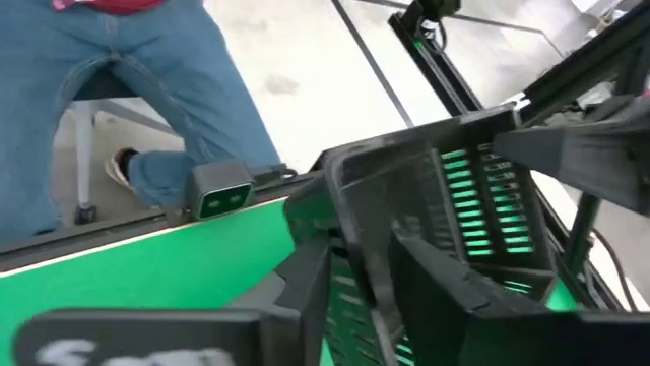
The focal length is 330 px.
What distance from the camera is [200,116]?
0.655m

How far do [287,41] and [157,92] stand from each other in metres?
1.304

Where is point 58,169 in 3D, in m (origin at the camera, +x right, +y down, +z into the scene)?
(-0.822, -0.053, 1.007)

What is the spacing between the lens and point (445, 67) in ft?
1.921

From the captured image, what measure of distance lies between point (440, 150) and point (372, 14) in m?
2.505

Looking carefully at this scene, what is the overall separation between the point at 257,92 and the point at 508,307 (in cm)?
157.9

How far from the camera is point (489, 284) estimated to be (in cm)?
6.8

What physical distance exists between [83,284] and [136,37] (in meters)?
0.521

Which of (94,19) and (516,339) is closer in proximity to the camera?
(516,339)

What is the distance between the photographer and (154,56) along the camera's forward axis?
0.608 meters

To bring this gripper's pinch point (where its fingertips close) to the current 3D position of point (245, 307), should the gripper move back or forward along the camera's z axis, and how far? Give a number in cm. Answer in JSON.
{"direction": "back", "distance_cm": 5.1}

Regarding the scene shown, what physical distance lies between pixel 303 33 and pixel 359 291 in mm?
2018

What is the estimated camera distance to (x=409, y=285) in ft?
0.280

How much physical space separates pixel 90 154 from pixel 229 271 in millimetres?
1040

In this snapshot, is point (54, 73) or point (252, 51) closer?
point (54, 73)

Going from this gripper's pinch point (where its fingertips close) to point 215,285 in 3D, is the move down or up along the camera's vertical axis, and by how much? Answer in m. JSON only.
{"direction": "down", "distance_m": 0.058}

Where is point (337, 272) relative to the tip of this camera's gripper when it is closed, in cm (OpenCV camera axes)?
(-0.6, 1.1, 0.3)

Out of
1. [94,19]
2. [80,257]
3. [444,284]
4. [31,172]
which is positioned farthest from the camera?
[94,19]

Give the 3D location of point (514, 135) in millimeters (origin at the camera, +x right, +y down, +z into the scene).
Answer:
(101, -27, 177)

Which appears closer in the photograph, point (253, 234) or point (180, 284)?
point (180, 284)

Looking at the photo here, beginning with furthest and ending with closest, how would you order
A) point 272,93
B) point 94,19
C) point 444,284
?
1. point 272,93
2. point 94,19
3. point 444,284

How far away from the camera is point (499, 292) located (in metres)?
0.064

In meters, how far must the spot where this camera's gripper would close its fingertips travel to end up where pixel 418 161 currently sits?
0.101

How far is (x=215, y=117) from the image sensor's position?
65.3 cm

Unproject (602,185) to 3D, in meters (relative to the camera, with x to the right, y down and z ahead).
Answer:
(0.131, 0.000, 0.155)

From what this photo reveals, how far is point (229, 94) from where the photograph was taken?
0.658 meters

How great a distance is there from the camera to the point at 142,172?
0.958m
